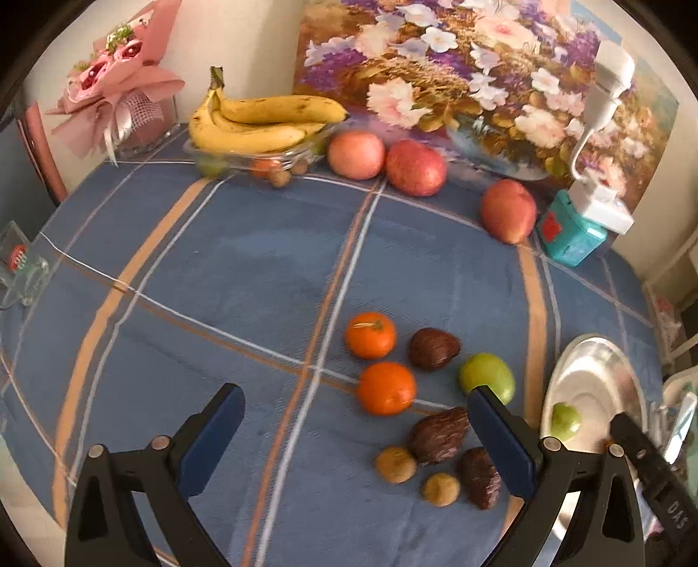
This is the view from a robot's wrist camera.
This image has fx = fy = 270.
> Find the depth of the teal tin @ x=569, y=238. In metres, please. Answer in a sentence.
I'd estimate 0.259m.
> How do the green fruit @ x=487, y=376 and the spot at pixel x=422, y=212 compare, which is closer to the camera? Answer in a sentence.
That would be the green fruit @ x=487, y=376.
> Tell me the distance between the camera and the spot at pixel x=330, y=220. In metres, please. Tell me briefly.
0.270m, roughly.
